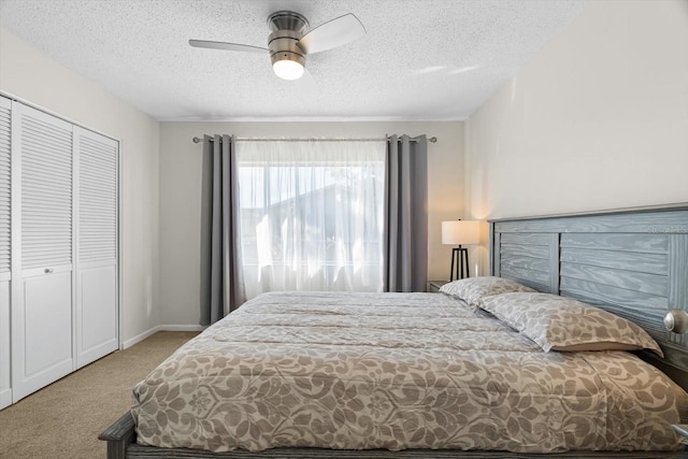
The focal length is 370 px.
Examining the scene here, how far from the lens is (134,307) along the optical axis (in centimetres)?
402

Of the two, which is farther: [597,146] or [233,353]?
[597,146]

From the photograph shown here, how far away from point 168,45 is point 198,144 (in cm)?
186

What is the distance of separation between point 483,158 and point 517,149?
0.74m

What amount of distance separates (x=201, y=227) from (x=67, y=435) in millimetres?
2433

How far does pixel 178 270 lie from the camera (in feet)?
14.6

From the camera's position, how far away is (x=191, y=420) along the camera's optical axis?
1.42m

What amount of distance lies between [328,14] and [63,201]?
2602 mm

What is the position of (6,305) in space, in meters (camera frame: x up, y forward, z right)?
(-0.52, 2.52, -2.30)

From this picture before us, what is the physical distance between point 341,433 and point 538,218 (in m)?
1.99

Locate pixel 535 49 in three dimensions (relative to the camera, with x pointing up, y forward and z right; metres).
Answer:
(1.31, 2.69, 1.40)

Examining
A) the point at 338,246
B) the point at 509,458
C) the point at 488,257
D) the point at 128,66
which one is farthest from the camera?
the point at 338,246

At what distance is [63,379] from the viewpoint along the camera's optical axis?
2980 millimetres

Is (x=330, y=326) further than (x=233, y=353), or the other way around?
(x=330, y=326)

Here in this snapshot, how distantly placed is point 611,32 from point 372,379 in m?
2.14

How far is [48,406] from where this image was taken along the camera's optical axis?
99.4 inches

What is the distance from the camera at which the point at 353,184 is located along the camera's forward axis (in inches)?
170

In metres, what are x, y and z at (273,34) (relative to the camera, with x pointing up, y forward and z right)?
(1.23, 2.33, -0.44)

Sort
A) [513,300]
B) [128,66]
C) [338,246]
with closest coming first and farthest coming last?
[513,300], [128,66], [338,246]

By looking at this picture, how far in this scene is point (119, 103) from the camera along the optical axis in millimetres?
3748

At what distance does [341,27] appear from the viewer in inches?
79.8

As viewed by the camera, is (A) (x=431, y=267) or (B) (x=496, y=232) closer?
(B) (x=496, y=232)

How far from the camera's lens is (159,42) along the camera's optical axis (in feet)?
8.54
